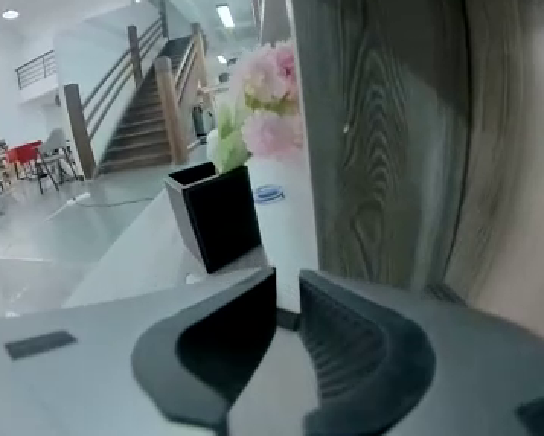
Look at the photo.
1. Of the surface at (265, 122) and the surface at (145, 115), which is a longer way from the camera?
It would be the surface at (145, 115).
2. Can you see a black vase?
Yep.
